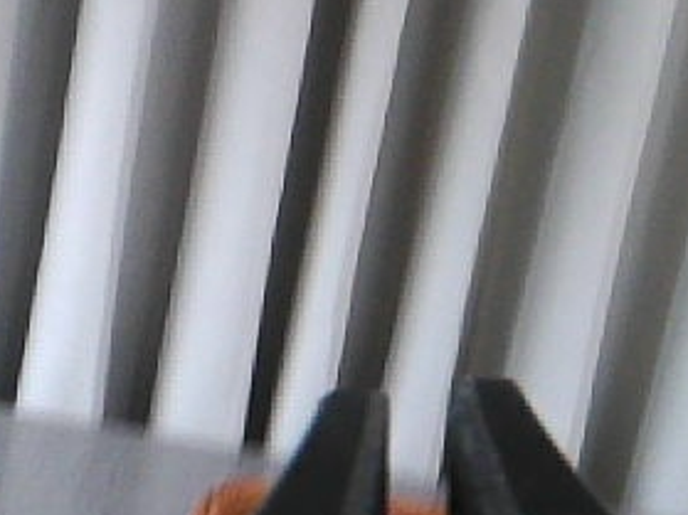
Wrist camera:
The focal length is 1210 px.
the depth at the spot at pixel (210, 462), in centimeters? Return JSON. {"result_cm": 78.8}
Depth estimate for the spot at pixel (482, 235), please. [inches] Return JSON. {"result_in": 31.4}
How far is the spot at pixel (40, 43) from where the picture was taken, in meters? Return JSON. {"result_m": 0.791}
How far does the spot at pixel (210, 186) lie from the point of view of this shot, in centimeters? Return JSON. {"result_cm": 79.5}
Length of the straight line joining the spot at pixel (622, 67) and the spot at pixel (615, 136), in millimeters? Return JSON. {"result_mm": 45}
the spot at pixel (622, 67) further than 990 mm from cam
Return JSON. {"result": false}
